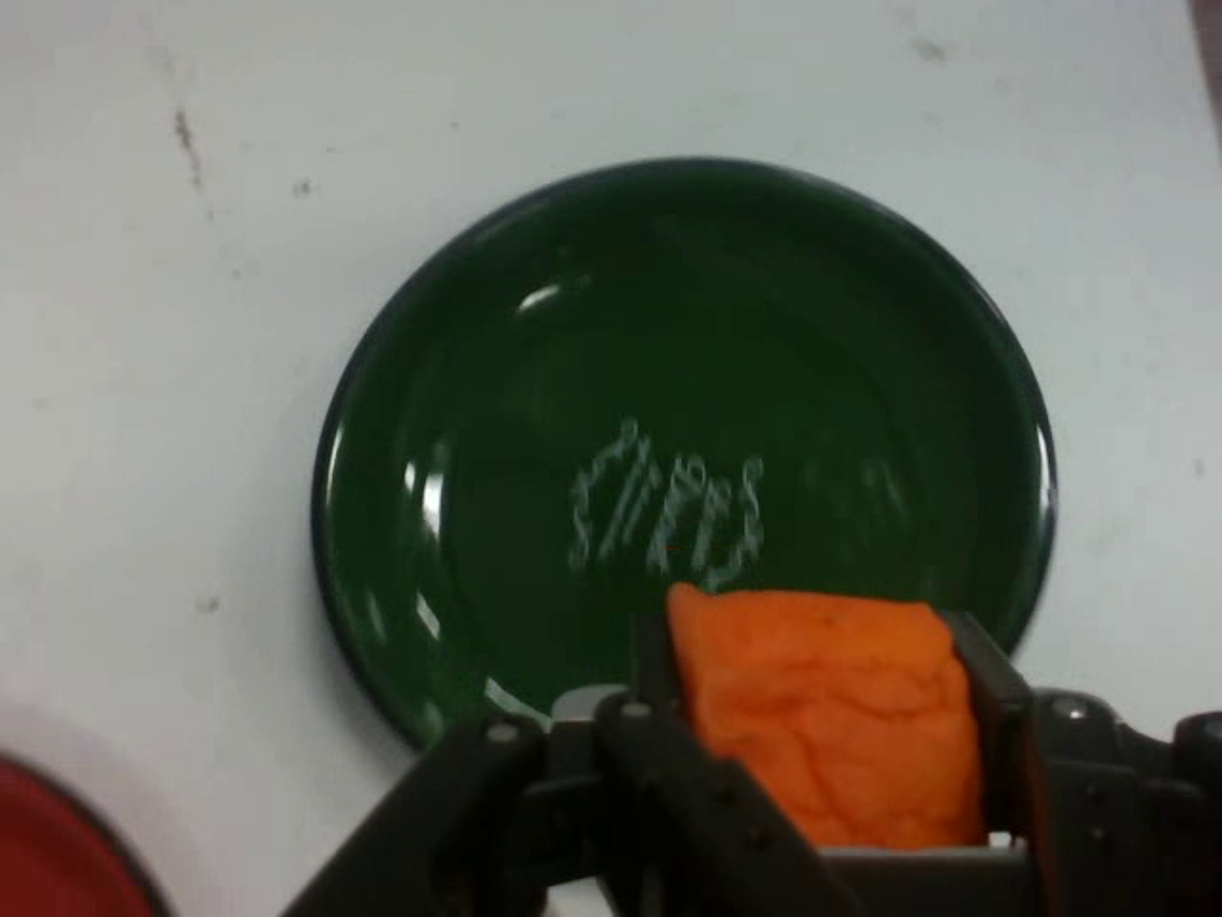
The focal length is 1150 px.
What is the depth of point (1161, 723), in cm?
32.7
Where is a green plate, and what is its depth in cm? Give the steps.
Location: (711, 373)
Endpoints: (314, 489), (1030, 372)
Span in pixels = √((1030 - 314)² + (489 - 372)²) = 725 px
Real span ≈ 21.3 cm
Depth = focal length · real span / span in pixels = 1150 · 21.3 / 725 = 33.8 cm
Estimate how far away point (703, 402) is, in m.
0.370
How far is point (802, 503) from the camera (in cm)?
35.4
